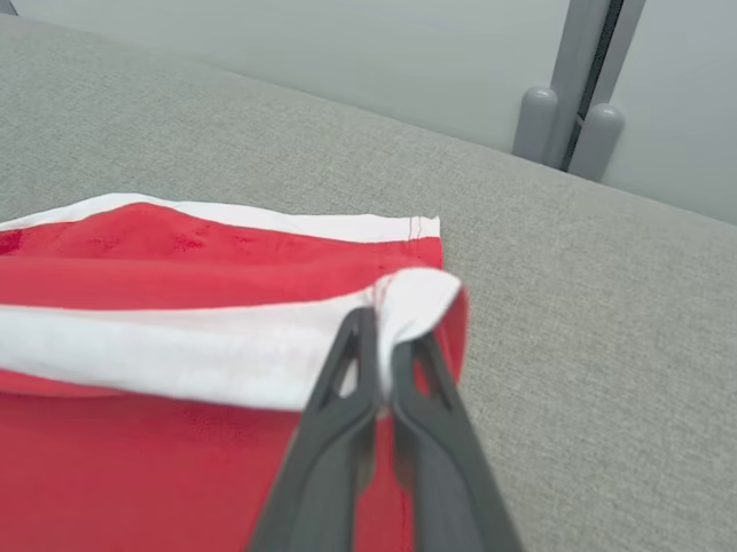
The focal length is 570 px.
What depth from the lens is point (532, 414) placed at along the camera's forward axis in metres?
0.246

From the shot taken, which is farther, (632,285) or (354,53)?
(354,53)

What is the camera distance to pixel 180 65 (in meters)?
0.479

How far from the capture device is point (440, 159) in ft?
1.234

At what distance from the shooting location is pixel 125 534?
0.700 feet

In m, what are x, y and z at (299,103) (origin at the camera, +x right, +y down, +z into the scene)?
(-0.052, -0.132, 0.435)

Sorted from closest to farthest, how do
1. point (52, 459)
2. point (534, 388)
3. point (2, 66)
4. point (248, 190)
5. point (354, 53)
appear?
point (52, 459) → point (534, 388) → point (248, 190) → point (2, 66) → point (354, 53)

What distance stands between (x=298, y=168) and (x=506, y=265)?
0.483ft

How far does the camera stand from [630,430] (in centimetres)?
24.0

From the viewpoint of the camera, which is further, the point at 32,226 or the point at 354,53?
the point at 354,53

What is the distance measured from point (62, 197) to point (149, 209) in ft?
0.267

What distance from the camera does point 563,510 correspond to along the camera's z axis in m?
0.220

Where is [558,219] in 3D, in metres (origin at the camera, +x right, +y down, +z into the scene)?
(0.114, -0.034, 0.331)

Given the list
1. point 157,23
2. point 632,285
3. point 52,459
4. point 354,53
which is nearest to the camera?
point 52,459

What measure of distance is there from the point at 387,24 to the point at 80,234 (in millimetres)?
473

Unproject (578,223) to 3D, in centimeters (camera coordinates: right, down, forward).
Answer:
(12.5, -3.1, 32.9)

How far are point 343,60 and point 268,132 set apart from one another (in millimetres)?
369

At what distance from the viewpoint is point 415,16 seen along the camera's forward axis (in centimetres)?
62.2

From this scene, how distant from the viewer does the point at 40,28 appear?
0.529 m

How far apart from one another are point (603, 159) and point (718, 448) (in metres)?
0.439

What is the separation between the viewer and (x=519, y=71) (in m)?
0.605

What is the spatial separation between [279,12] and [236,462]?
652 millimetres

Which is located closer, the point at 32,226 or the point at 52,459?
the point at 52,459
